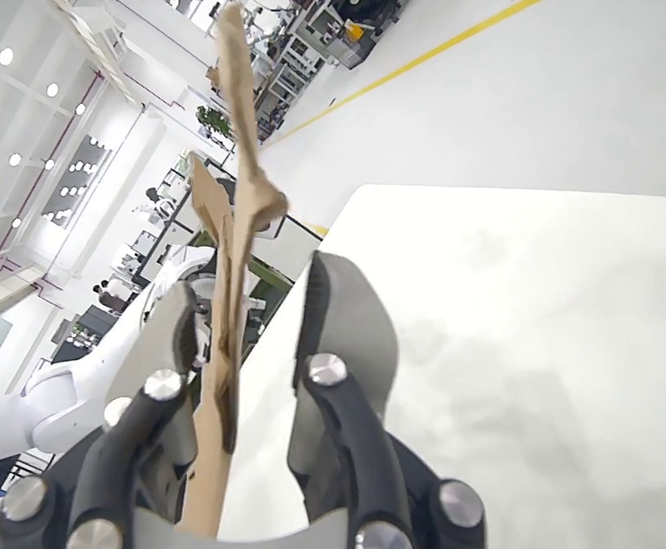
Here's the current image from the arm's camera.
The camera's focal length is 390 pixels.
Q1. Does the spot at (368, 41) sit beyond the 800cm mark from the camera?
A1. No.

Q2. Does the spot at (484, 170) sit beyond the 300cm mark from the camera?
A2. No.

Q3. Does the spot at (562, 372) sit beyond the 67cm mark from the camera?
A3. No.

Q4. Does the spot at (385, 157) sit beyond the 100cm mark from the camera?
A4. Yes.

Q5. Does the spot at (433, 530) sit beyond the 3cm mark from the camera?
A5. Yes.

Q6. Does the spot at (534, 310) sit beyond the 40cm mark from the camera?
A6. No.

